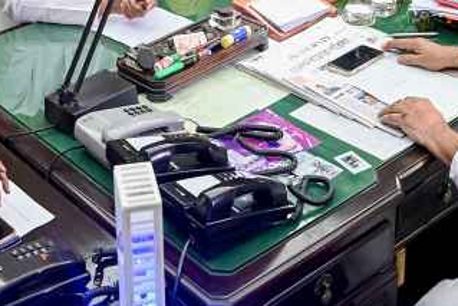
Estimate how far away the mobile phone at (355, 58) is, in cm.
222.9
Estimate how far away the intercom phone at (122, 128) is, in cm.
192.7
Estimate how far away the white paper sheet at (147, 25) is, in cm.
250.2
